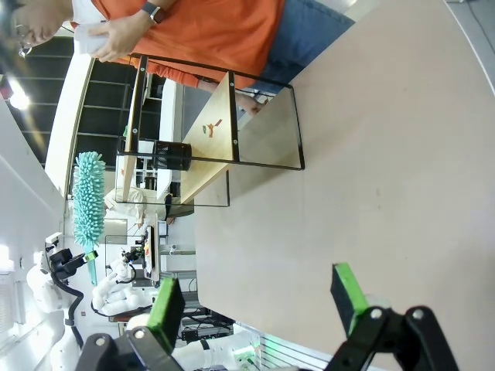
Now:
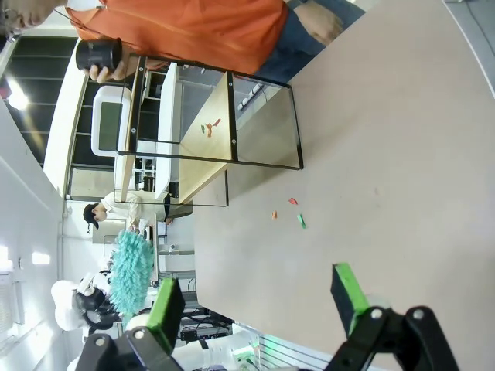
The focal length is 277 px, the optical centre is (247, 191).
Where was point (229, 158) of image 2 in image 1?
[230, 158]
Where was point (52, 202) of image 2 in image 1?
[53, 201]
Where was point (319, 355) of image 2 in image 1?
[319, 355]
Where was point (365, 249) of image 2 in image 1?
[365, 249]
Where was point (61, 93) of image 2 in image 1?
[62, 94]
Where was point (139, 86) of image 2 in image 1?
[141, 85]
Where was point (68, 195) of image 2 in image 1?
[69, 195]
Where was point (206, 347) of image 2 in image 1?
[207, 347]
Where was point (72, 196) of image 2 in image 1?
[73, 196]
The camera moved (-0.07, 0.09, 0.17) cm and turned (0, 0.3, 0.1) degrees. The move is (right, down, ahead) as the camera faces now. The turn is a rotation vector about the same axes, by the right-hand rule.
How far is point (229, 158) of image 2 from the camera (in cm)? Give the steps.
In image 1: (230, 158)
Lens distortion: small
With the camera's turn undone = (230, 158) rotated by (0, -0.3, -0.1) degrees = (228, 158)
Shift in x = 228 - 229 = -1 px, too small to triangulate
Estimated depth ≈ 49.6 cm
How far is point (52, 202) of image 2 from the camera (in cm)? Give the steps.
In image 1: (53, 201)
Lens distortion: too large to triangulate
Estimated depth ≈ 420.1 cm
